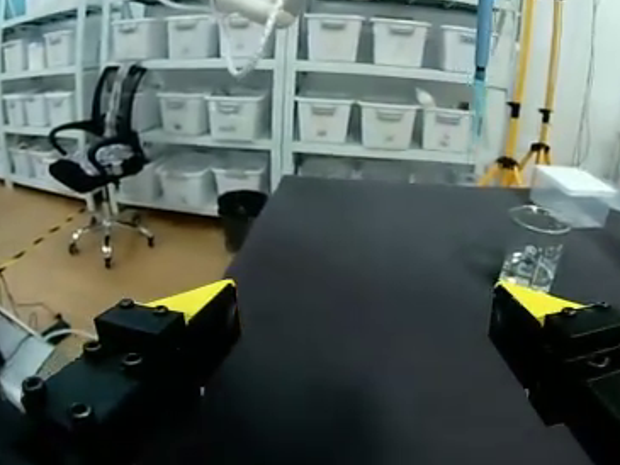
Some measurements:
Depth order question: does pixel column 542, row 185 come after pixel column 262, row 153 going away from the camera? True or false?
false
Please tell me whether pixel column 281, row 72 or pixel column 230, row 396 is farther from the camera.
pixel column 281, row 72
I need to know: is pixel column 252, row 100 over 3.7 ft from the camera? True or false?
true
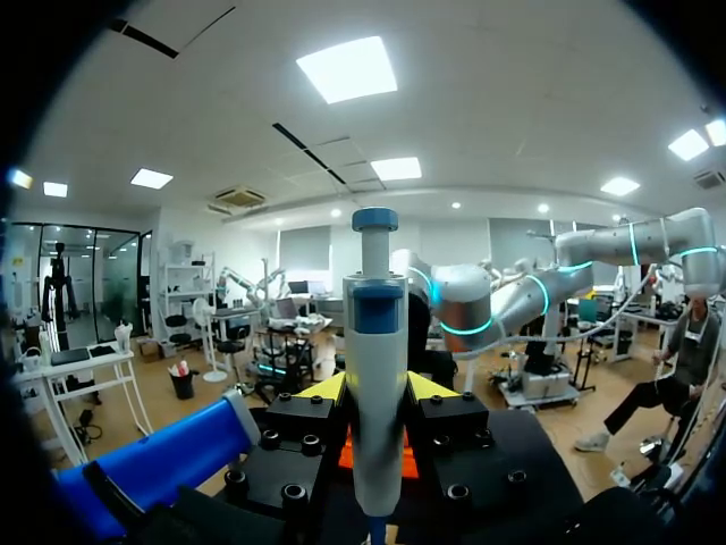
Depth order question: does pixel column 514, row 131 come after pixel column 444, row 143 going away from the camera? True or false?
false
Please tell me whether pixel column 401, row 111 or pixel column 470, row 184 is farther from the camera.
pixel column 470, row 184
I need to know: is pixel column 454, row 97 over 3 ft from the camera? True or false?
true
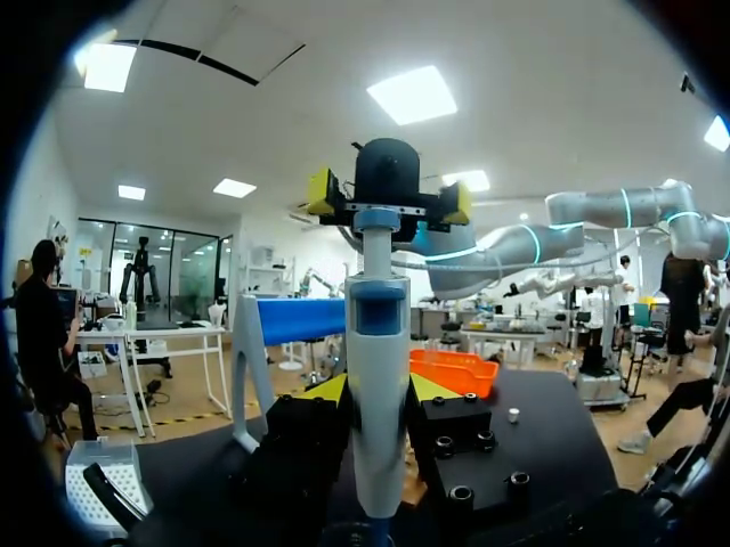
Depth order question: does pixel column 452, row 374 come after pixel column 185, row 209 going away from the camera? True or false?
false
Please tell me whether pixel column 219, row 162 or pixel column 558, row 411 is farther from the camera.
pixel column 219, row 162
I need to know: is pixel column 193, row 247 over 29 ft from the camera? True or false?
false
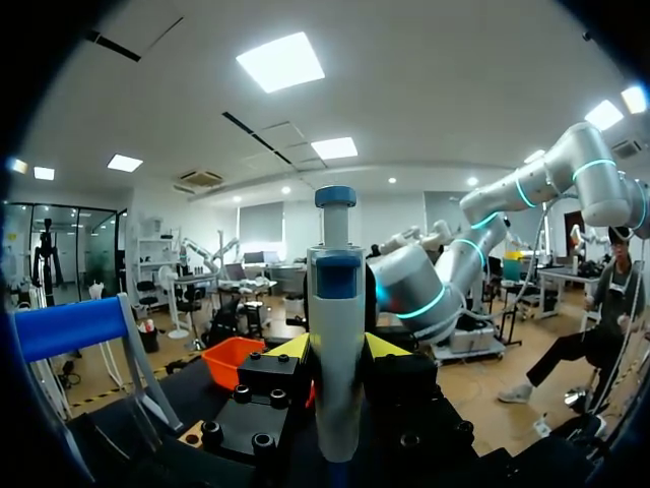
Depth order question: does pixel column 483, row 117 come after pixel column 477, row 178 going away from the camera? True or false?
false
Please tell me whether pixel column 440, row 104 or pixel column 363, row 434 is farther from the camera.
pixel column 440, row 104
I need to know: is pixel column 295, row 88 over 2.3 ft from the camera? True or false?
true
